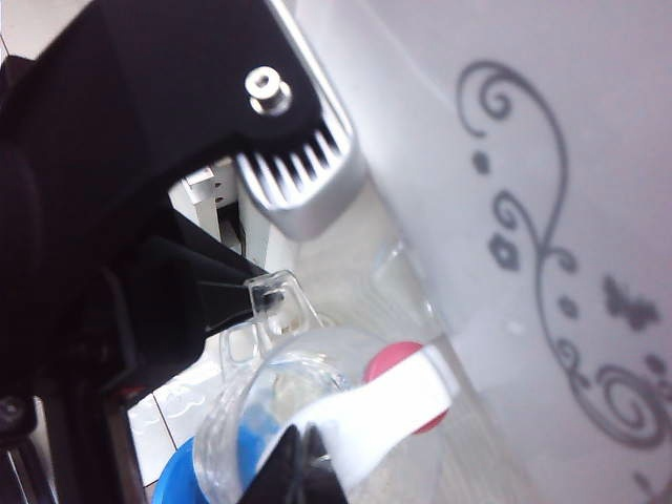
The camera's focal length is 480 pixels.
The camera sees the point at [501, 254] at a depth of 71 mm.
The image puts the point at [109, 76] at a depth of 83 mm.
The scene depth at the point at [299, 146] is 80 mm.
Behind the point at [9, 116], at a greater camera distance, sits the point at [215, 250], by 71 mm.
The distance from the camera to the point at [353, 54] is 78 mm.
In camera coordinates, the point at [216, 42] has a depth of 77 mm.
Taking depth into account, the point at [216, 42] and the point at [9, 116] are 51 mm apart.
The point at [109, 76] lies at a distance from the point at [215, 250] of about 90 mm.
